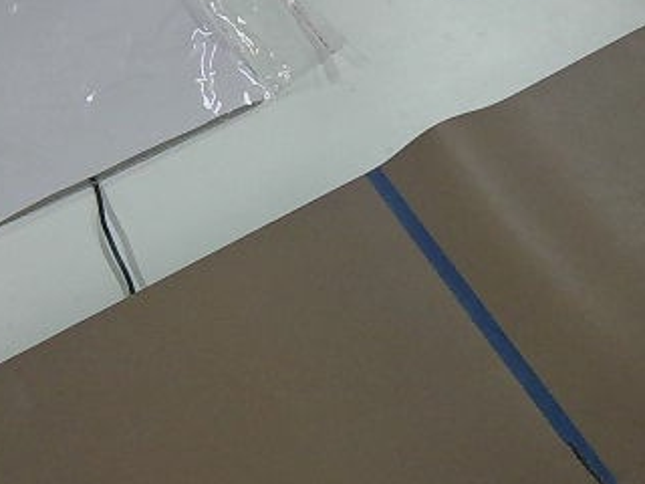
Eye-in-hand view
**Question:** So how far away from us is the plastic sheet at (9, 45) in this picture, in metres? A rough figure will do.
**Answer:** Estimated at 0.78 meters.

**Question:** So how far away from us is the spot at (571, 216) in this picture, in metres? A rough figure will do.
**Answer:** Estimated at 0.54 meters.

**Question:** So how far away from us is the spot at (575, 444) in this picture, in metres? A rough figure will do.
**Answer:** Estimated at 0.47 meters.

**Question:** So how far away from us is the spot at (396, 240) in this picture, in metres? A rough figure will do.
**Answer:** Estimated at 0.54 meters.

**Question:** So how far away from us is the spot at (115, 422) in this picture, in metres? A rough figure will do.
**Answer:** Estimated at 0.50 meters.

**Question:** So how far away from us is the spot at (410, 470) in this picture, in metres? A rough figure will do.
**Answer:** Estimated at 0.47 meters.

